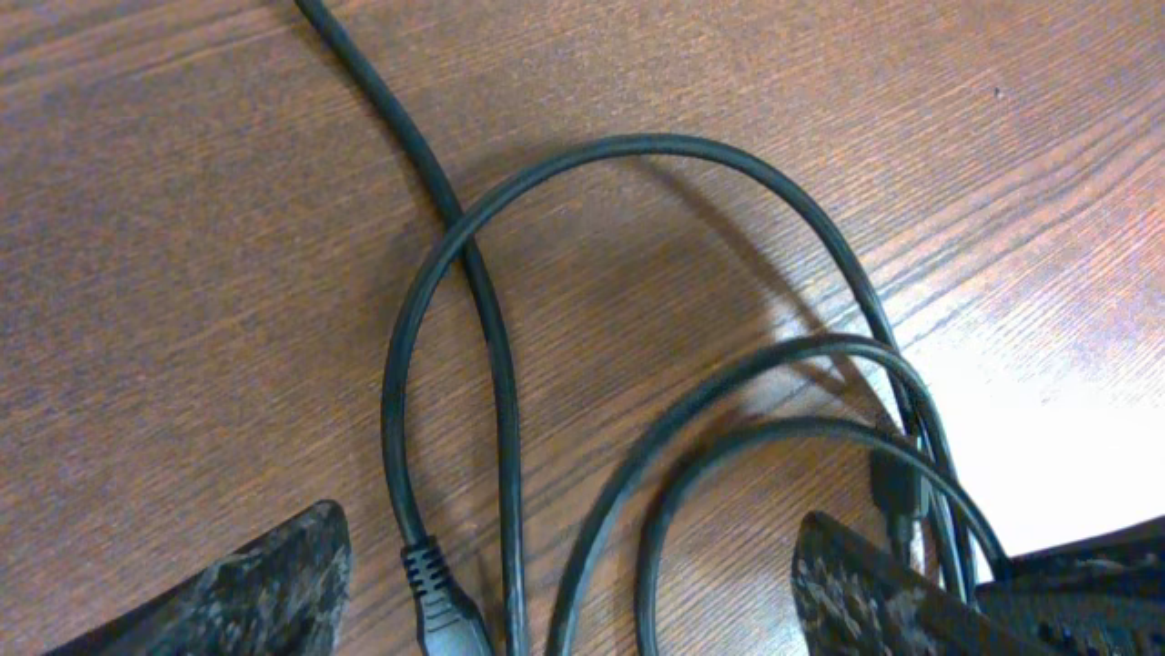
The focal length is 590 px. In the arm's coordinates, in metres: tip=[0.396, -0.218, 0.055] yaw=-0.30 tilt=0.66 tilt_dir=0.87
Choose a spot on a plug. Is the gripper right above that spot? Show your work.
Plug: pixel (450, 625)
Where the gripper would land: (509, 491)
Error right in the picture ~ -0.014 m
Error up in the picture ~ -0.032 m
Picture right, in the arm's axes = (cos(yaw), sin(yaw)) = (cos(-0.30), sin(-0.30)) = (0.955, -0.296)
Picture up, in the arm's axes = (-sin(yaw), cos(yaw)) = (0.296, 0.955)
Move = error right * picture right + error up * picture up = -0.014 * (0.955, -0.296) + (-0.032) * (0.296, 0.955) = (-0.023, -0.026) m
New position = tip + move = (0.396, -0.218) + (-0.023, -0.026) = (0.373, -0.244) m
Distance to move = sqrt((-0.023)**2 + (-0.026)**2) = 0.035 m
Lined up (within 0.02 m)? 0.035 >= 0.02, so no
